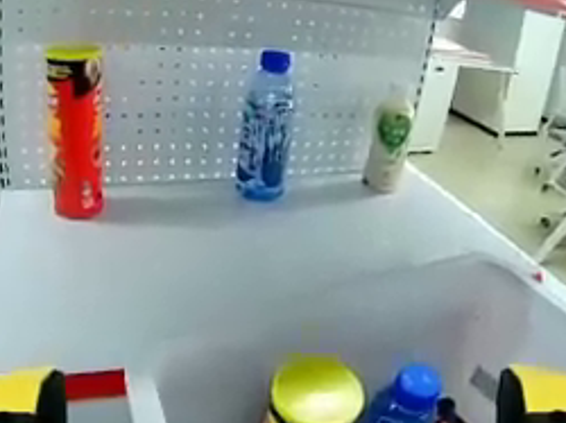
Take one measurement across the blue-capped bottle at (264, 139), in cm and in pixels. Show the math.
True size ≈ 21.0 cm
Edge pixels: (258, 200), (275, 49)
Size in pixels = √((275 - 258)² + (200 - 49)²) = 152 px
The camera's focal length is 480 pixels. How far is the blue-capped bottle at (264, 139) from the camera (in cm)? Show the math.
Distance from the camera = focal length × true size / size in pixels = 480 × 21.0 / 152 = 66.3 cm
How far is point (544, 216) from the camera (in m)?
2.815
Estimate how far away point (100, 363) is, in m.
0.361
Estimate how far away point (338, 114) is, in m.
0.785
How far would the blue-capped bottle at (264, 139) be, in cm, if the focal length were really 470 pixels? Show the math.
Distance from the camera = focal length × true size / size in pixels = 470 × 21.0 / 152 = 64.9 cm
